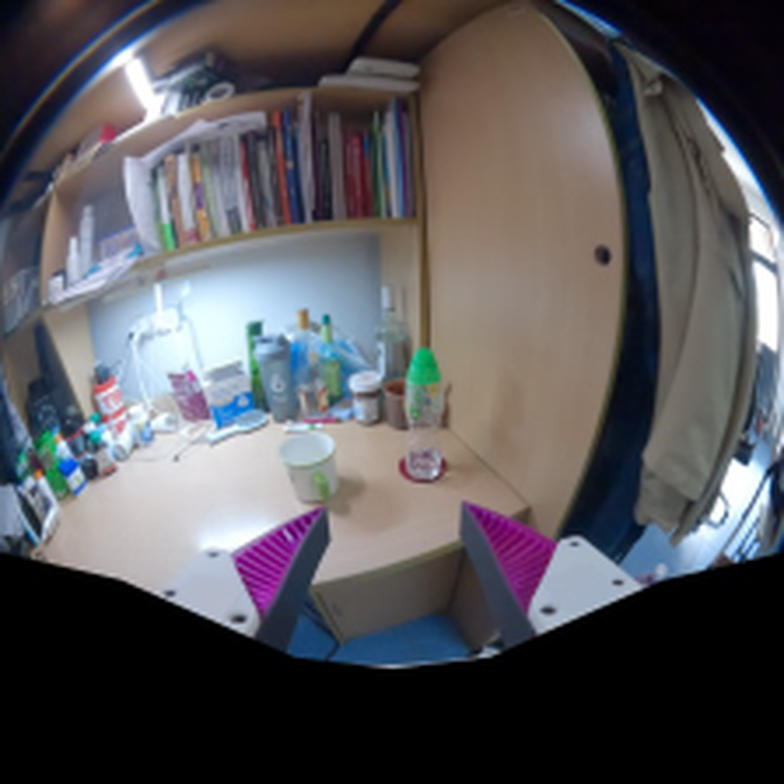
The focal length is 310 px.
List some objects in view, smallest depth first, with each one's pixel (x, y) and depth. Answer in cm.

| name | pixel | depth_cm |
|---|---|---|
| book | [229, 173] | 44.2 |
| book | [190, 232] | 45.3 |
| clear bottle with green cap | [425, 393] | 46.1 |
| book | [264, 169] | 46.8 |
| book | [204, 229] | 46.8 |
| white mug | [309, 460] | 52.8 |
| gray shaker bottle | [271, 351] | 66.4 |
| green bottle | [253, 330] | 71.9 |
| brown cup | [393, 390] | 72.3 |
| green bottle | [327, 358] | 77.5 |

